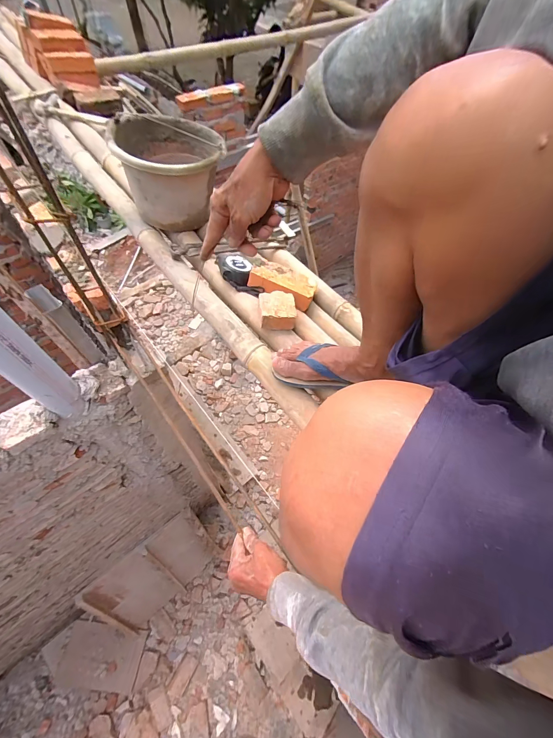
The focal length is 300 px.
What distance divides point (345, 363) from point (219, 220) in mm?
320

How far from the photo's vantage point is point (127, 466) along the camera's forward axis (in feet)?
3.638

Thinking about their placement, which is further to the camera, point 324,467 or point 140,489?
point 140,489

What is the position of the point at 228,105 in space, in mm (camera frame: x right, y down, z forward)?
(-317, -1752, 2006)

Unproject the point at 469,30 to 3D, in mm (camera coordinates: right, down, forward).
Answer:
(151, -265, 236)

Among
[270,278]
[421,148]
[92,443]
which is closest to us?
[421,148]

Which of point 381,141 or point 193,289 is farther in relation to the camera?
point 193,289

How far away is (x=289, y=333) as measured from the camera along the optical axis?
0.697 meters

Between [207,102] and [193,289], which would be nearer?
[193,289]

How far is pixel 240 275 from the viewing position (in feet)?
2.409

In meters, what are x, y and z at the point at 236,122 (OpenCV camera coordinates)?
(-0.281, -1.724, 2.106)

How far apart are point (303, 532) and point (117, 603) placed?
106.48 inches

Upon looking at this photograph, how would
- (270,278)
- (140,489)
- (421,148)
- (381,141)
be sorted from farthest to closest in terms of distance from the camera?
(140,489) > (270,278) > (381,141) > (421,148)

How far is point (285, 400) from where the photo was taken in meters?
0.610

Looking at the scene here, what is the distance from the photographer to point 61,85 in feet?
4.077

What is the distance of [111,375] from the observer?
2.475 ft

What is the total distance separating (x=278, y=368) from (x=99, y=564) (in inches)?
73.75

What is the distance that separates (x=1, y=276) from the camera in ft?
4.388

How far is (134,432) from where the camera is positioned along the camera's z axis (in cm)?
93.0

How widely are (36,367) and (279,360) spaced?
17.80 inches

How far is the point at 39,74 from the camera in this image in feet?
4.453

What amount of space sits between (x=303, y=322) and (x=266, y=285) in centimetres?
12.6

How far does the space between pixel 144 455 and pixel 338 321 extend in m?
0.853
